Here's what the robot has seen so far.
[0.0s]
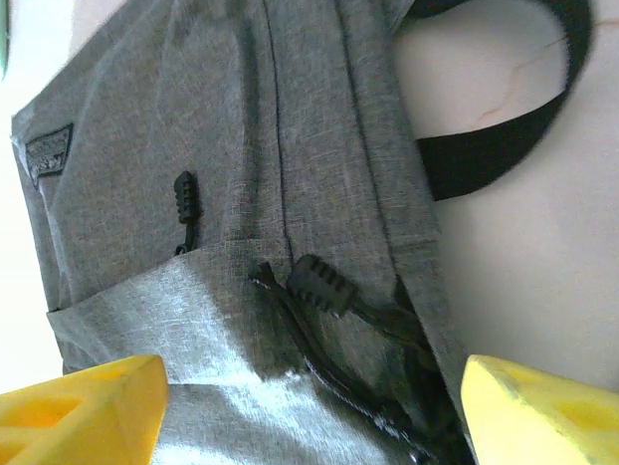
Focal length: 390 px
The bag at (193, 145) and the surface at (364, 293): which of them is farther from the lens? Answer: the bag at (193, 145)
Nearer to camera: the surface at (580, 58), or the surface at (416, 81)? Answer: the surface at (580, 58)
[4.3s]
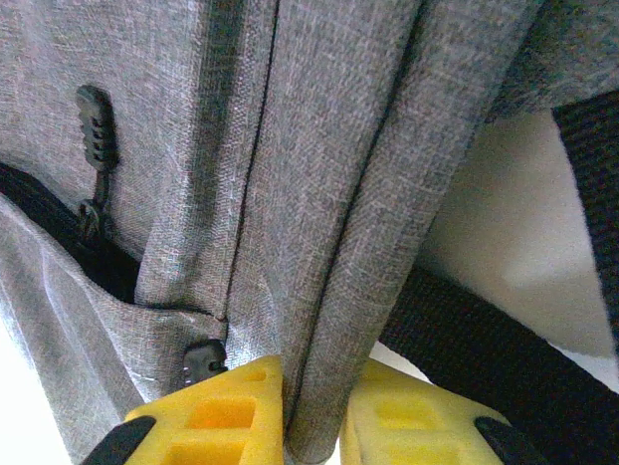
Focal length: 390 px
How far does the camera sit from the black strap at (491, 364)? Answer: 8.9 cm
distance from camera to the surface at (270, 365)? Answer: 8.3 cm
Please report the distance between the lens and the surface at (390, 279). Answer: 6.9 cm
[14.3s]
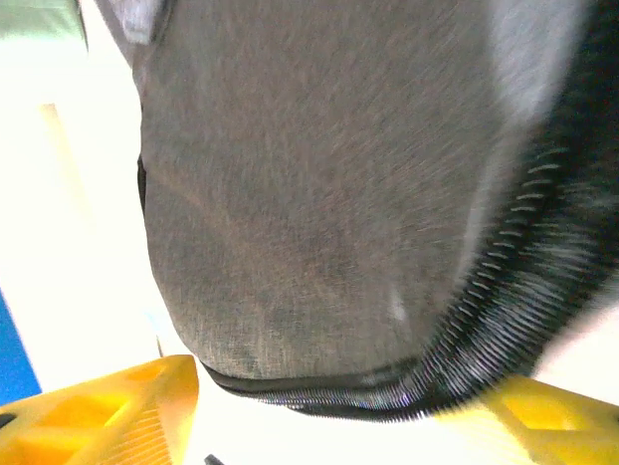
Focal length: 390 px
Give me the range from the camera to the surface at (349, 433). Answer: 26.4 cm
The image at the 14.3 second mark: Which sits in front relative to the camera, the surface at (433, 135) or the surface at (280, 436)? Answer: the surface at (433, 135)
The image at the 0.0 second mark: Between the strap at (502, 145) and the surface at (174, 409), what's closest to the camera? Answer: the strap at (502, 145)
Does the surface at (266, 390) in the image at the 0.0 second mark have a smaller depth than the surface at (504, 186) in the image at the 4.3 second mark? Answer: no
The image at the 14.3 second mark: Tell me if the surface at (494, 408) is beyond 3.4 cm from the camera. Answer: yes
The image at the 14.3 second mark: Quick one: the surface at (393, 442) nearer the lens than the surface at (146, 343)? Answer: yes
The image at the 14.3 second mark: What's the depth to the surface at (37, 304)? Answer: 55.7 cm
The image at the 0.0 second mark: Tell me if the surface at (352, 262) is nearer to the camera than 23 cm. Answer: yes
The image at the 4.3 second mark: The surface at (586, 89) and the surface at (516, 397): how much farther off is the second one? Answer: 2.2 cm
